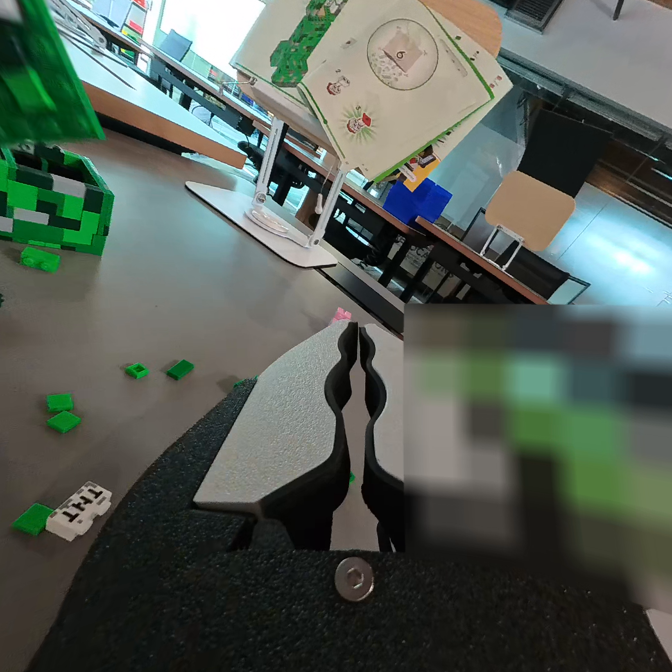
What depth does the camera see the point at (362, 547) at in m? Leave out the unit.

0.170

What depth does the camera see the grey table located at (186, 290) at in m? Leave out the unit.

0.289

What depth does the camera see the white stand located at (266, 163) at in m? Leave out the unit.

0.568

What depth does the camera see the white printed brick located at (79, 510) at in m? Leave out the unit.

0.122

